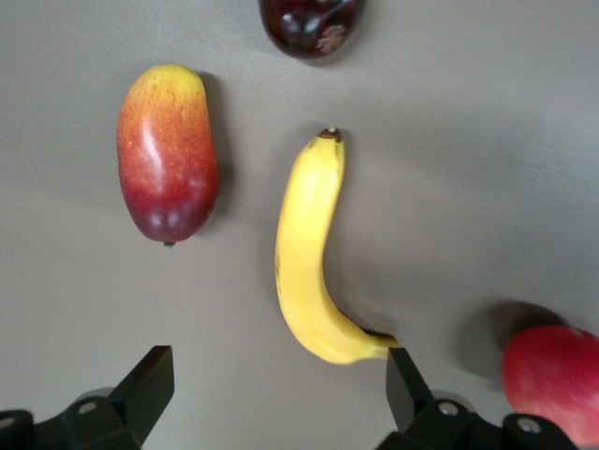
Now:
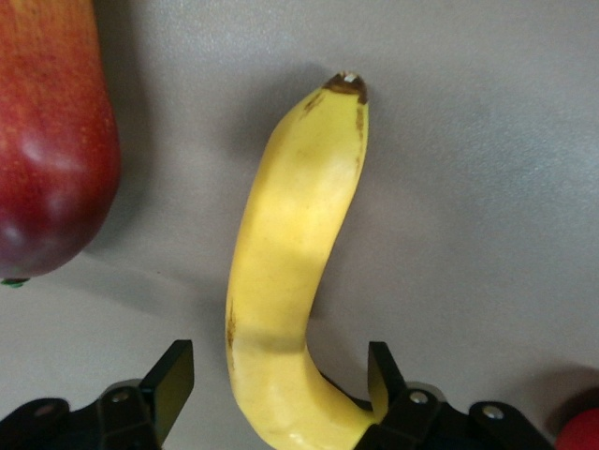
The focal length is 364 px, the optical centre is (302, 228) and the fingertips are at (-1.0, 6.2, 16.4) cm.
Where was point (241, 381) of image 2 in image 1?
[284, 300]
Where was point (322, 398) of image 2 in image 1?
[334, 317]
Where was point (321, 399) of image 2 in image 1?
[333, 318]
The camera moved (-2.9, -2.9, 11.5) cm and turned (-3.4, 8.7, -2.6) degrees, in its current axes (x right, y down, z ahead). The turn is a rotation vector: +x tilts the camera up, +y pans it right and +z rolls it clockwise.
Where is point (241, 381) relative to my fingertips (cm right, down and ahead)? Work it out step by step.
In image 1: (284, 300)
Lens distortion: small
Corrected for the turn = (284, 300) rotated by (3.4, -8.7, 2.6) degrees = (225, 277)
Parallax in y = 277 - 381 = -104 px
Pixels from centre = 277 - 228 = 49 px
Depth = (focal length * move down - pixels from centre * move ahead) / parallax = (364 * (-2.9) - 49 * 11.5) / (-104) = (-1055.6 - 563.5) / (-104) = -1619.1 / (-104) = 15.6 cm
Right of the camera = (x - centre x) * depth / focal length = (241 - 302) * 15.6 / 364 = -2.6 cm
Down from the camera = (y - centre y) * depth / focal length = (381 - 228) * 15.6 / 364 = 6.6 cm
From the fingertips = (right, down, depth) - fingertips = (-2.6, 6.6, 15.6) - (-1.0, 6.2, 16.4) = (-1.6, 0.4, -0.8) cm
If I closed now, would that point be between the fingertips? yes
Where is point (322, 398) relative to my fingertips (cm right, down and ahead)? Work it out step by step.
In image 1: (334, 317)
Lens distortion: small
Corrected for the turn = (334, 317) rotated by (3.4, -8.7, 2.6) degrees = (275, 294)
Parallax in y = 294 - 398 = -104 px
Pixels from centre = 294 - 228 = 66 px
Depth = (focal length * move down - pixels from centre * move ahead) / parallax = (364 * (-2.9) - 66 * 11.5) / (-104) = (-1055.6 - 759) / (-104) = -1814.6 / (-104) = 17.4 cm
Right of the camera = (x - centre x) * depth / focal length = (322 - 302) * 17.4 / 364 = 1.0 cm
Down from the camera = (y - centre y) * depth / focal length = (398 - 228) * 17.4 / 364 = 8.1 cm
From the fingertips = (right, down, depth) - fingertips = (1.0, 8.1, 17.4) - (-1.0, 6.2, 16.4) = (2.0, 1.9, 1.0) cm
If I closed now, would that point be between the fingertips? no
